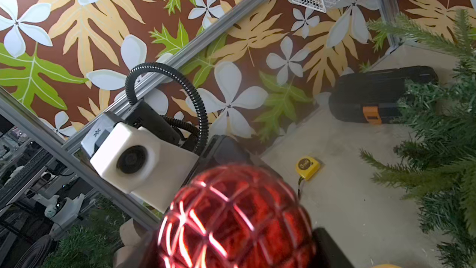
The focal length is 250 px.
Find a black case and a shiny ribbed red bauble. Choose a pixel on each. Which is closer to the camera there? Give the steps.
Black case: pixel (365, 97), depth ≈ 67.5 cm
Shiny ribbed red bauble: pixel (235, 243), depth ≈ 6.8 cm
Compare the depths: 6.8 < 67.5
Closer to the camera: shiny ribbed red bauble
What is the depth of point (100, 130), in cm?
17.3
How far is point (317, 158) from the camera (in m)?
0.708
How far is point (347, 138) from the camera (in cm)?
69.9
